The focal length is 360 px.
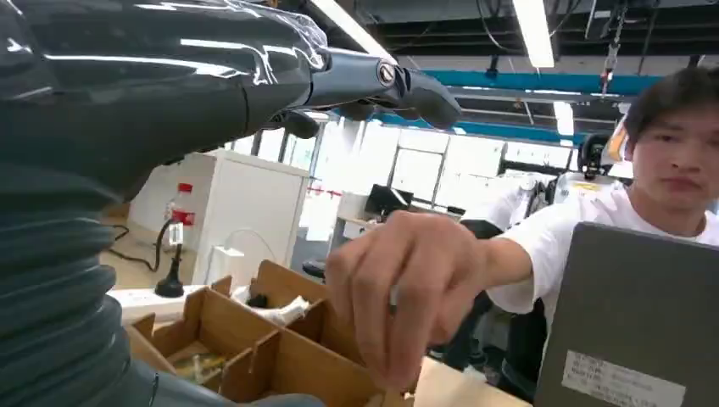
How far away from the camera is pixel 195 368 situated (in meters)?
0.30

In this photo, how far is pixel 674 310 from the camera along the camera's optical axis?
0.23 m

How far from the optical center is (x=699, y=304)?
0.22m

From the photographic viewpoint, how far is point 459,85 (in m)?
4.13

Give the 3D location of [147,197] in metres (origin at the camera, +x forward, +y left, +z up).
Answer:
(0.932, 0.565, 0.022)

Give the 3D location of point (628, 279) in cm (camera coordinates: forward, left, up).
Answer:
(23.5, -17.2, -4.8)

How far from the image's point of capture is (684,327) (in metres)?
0.22

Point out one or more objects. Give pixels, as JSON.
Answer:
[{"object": "box", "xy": [255, 340]}]

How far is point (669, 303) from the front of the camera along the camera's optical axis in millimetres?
226

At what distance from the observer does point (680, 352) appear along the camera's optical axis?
0.23 meters

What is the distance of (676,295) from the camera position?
0.22 metres
